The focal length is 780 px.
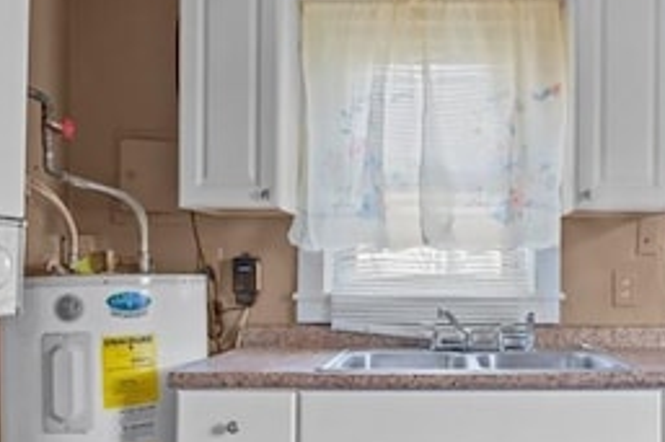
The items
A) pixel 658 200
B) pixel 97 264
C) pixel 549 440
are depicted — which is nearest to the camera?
pixel 549 440

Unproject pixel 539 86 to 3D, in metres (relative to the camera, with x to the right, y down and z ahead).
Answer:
(0.67, -0.43, 2.46)

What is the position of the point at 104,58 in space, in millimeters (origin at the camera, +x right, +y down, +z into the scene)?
(-759, -551, 2826)

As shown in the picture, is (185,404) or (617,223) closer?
(185,404)

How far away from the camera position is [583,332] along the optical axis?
251 cm

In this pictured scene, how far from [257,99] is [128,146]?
594 mm

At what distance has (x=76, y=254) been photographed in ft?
8.16

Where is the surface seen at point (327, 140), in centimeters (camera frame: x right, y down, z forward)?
(0, -26, 257)

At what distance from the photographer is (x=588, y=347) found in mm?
2494

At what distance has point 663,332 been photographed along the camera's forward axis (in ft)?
8.18

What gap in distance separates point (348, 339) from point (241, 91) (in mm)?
868

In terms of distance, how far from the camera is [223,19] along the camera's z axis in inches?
95.2

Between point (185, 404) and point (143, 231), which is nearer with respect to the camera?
point (185, 404)

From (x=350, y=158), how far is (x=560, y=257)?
78 cm

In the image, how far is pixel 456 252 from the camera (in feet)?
8.60

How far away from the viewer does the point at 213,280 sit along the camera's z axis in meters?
2.70

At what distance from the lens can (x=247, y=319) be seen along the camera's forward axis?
2678mm

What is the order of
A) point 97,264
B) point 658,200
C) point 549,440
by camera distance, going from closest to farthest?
point 549,440, point 658,200, point 97,264

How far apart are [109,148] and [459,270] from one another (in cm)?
126

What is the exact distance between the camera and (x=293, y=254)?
2692mm

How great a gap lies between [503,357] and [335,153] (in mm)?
852

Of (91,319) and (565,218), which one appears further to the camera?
(565,218)

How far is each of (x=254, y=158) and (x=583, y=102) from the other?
3.30 feet
